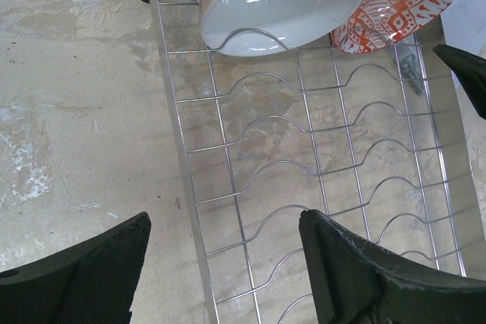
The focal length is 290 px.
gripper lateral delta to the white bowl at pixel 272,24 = 3.1 cm right
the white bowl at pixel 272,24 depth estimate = 25.6 cm
